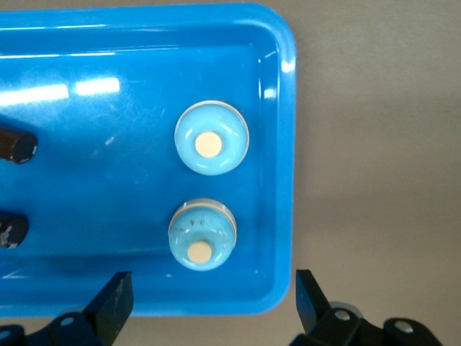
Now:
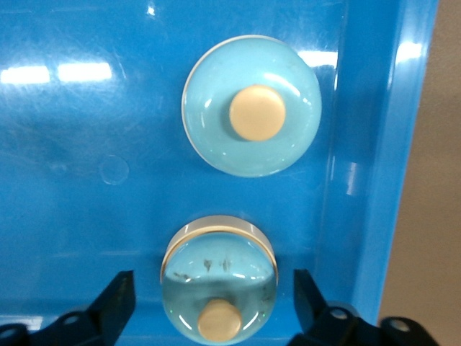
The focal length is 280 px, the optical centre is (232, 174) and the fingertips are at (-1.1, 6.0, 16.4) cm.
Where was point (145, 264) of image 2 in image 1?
[160, 229]
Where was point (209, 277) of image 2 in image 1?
[193, 229]
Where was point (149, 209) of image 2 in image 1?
[161, 196]
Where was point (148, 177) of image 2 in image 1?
[159, 178]
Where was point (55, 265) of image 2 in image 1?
[108, 232]
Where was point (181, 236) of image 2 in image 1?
[179, 210]
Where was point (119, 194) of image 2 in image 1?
[143, 188]
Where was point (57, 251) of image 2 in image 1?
[108, 224]
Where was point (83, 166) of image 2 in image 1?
[123, 173]
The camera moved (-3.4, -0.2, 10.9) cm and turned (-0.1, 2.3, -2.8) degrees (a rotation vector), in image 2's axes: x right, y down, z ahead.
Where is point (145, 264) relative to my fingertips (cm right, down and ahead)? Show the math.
In image 1: (160, 229)
Lens distortion: small
Without the rotation = (160, 229) rotated by (0.1, -2.3, 2.8) degrees = (145, 225)
Parallax in y = 225 - 264 = -39 px
Pixels from centre = 225 - 174 = 51 px
Depth = (focal length * move down - pixels from centre * move ahead) / parallax = (280 * (-0.2) - 51 * 10.9) / (-39) = (-56 - 555.9) / (-39) = -611.9 / (-39) = 15.7 cm
Right of the camera = (x - centre x) * depth / focal length = (145 - 232) * 15.7 / 280 = -4.9 cm
Down from the camera = (y - centre y) * depth / focal length = (264 - 174) * 15.7 / 280 = 5.0 cm
From the fingertips = (right, down, depth) - fingertips = (-4.9, 5.0, 15.7) - (-1.1, 6.0, 16.4) = (-3.8, -1.0, -0.7) cm
Is that point where the fingertips would close? maybe
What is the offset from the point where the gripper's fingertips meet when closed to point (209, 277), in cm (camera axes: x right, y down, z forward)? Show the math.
In image 1: (193, 229)
Lens distortion: small
Without the rotation = (193, 229) rotated by (0.1, -2.3, 2.8) degrees = (179, 227)
Parallax in y = 227 - 277 = -50 px
Pixels from centre = 227 - 174 = 53 px
Depth = (focal length * move down - pixels from centre * move ahead) / parallax = (280 * (-0.2) - 53 * 10.9) / (-50) = (-56 - 577.7) / (-50) = -633.7 / (-50) = 12.7 cm
Right of the camera = (x - centre x) * depth / focal length = (209 - 232) * 12.7 / 280 = -1.0 cm
Down from the camera = (y - centre y) * depth / focal length = (277 - 174) * 12.7 / 280 = 4.7 cm
From the fingertips = (right, down, depth) - fingertips = (-1.0, 4.7, 12.7) - (-1.1, 6.0, 16.4) = (0.1, -1.3, -3.7) cm
Is that point where the fingertips would close? maybe
